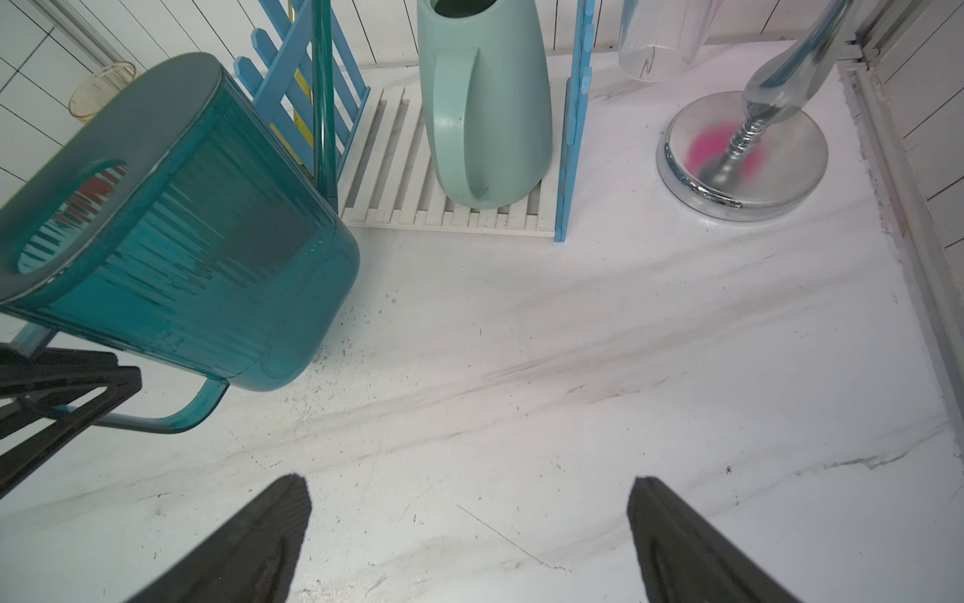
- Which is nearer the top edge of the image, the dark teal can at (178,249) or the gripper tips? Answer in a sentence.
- The dark teal can at (178,249) is nearer the top of the image than the gripper tips.
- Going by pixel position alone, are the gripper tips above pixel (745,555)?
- Yes.
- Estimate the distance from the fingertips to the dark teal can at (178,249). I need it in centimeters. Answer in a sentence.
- From the fingertips, the distance to the dark teal can at (178,249) comes to 20.2cm.
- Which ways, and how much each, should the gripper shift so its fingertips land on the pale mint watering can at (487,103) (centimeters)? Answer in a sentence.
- The arm brings its fingertips to the pale mint watering can at (487,103) by translating the gripper 0.9cm to the right, 9.9cm up and 23.6cm forward.
